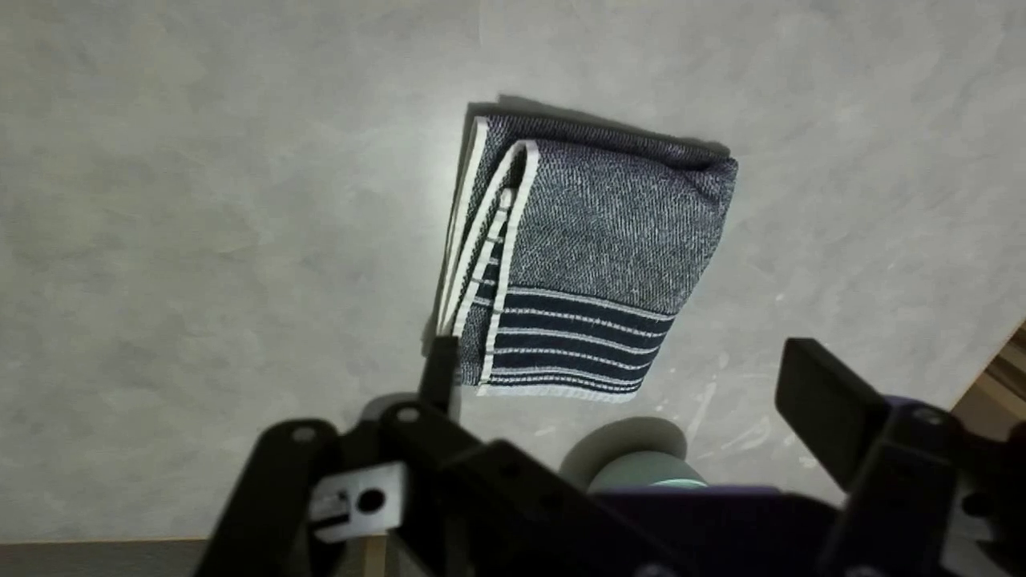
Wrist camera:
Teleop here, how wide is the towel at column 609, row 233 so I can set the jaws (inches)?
About 8.4in.
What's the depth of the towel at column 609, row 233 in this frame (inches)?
About 18.3in.
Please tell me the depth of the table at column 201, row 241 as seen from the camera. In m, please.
About 0.444m.
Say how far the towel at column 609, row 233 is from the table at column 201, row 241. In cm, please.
About 31.2cm.
